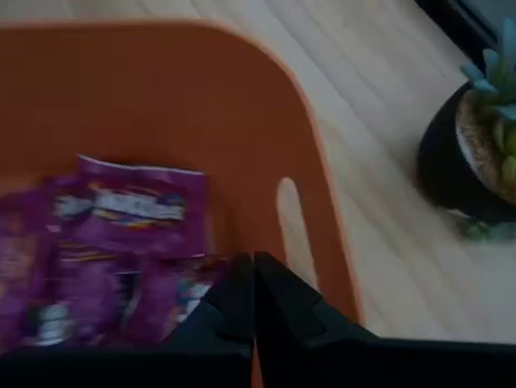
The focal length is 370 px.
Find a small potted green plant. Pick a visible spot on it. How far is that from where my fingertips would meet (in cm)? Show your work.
Where the fingertips would meet: at (242, 265), depth ≈ 10.9 cm
Small potted green plant: at (491, 144), depth ≈ 21.2 cm
Forward = object depth - fingertip depth = 21.2 - 10.9 = 10.3 cm
Right of the fingertips ≈ 15.7 cm
Down from the fingertips ≈ -5.3 cm
Total distance = √(forward² + right² + down²) = √(10.3² + 15.7² + (-5.3)²) = 19.5 cm
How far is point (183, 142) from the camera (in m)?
0.204
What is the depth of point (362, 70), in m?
0.301
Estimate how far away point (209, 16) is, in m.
0.301
